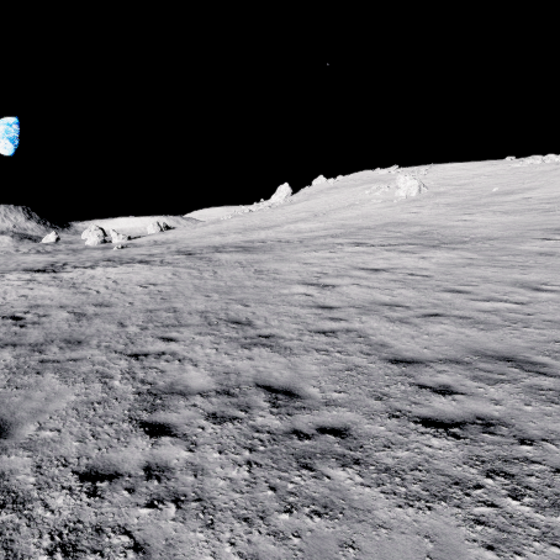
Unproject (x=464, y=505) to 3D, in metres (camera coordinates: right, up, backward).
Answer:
(1.64, -2.03, -3.84)

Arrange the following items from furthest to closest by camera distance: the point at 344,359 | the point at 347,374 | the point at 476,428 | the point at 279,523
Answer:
the point at 344,359
the point at 347,374
the point at 476,428
the point at 279,523

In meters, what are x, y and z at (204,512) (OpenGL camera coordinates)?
(-0.72, -2.16, -3.72)

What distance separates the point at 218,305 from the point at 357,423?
763 cm

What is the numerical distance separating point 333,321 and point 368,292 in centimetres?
313

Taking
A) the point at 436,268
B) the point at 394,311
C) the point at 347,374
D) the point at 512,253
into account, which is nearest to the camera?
the point at 347,374

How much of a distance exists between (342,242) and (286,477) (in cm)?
2191

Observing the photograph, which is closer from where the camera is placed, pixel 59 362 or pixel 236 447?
pixel 236 447

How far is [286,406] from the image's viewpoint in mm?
5799

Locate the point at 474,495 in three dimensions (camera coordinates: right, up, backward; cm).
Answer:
(179, -200, -397)

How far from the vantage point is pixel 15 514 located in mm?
3675

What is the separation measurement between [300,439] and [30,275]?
78.3 ft

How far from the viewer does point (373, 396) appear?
19.8 ft

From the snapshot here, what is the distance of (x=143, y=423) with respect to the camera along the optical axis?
5.38m

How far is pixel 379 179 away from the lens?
56.8 m

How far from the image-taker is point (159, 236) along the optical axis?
58.2 m

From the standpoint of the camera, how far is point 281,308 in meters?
11.4

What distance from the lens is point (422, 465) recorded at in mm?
4418

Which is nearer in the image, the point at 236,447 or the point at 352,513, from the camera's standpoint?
the point at 352,513

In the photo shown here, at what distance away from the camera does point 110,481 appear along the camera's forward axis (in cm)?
416

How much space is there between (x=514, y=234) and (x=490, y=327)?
47.9 feet

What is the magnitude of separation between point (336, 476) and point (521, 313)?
7.58m

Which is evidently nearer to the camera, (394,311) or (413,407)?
(413,407)
